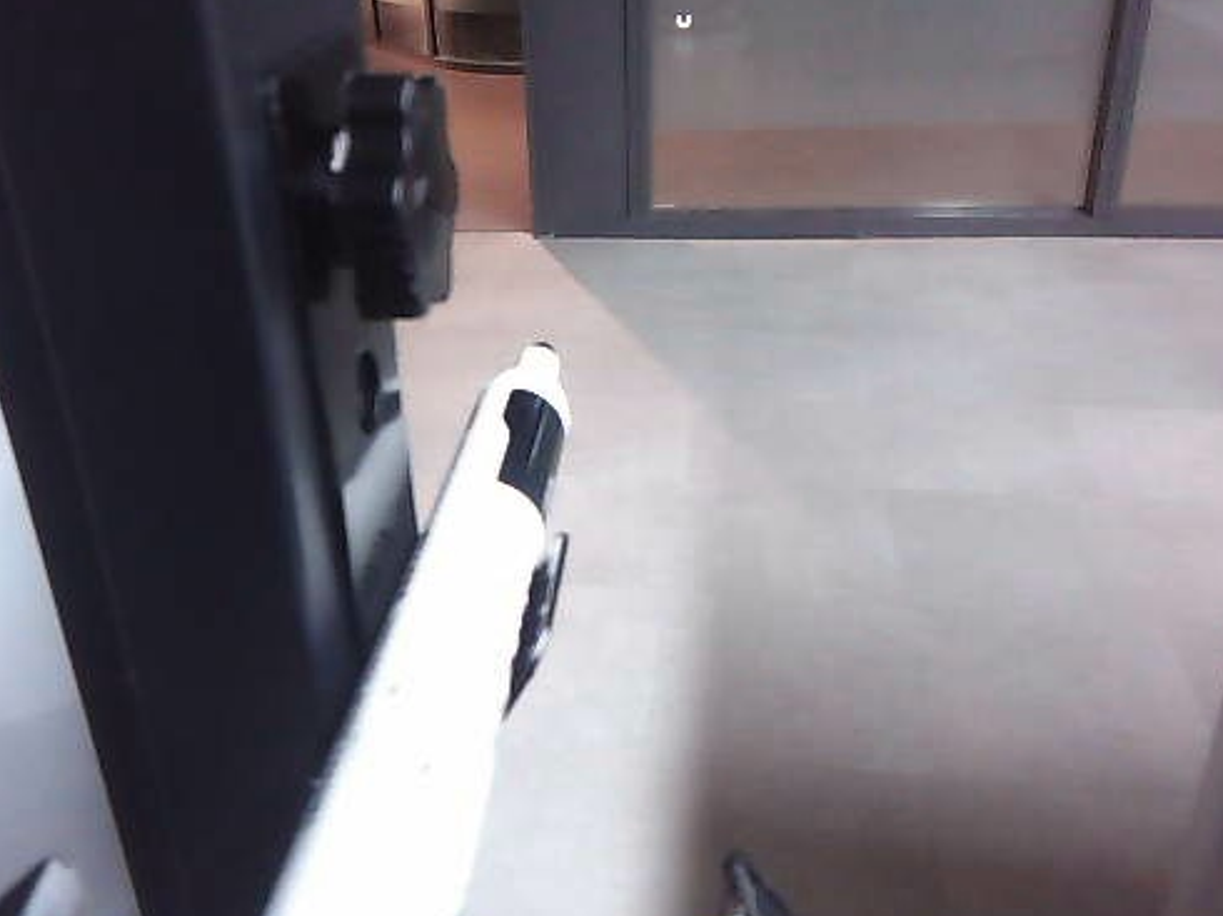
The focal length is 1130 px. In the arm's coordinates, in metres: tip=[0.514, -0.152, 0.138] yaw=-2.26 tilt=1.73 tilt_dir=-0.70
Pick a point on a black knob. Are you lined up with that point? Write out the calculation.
Black knob: pixel (390, 168)
Going straight down, the gripper lands at: (402, 867)
Error right in the image ≈ 0.001 m
Error up in the image ≈ 0.022 m
Image right, in the arm's axes = (cos(yaw), sin(yaw)) = (cos(-2.26), sin(-2.26)) = (-0.636, -0.772)
Image up, in the arm's axes = (-sin(yaw), cos(yaw)) = (0.772, -0.636)
Move = error right * image right + error up * image up = 0.001 * (-0.636, -0.772) + 0.022 * (0.772, -0.636) = (0.016, -0.015) m
New position = tip + move = (0.514, -0.152) + (0.016, -0.015) = (0.530, -0.167) m
Length of the move = sqrt(0.016^2 + (-0.015)^2) = 0.022 m
Lined up (within 0.02 m)? 0.022 >= 0.02, so no
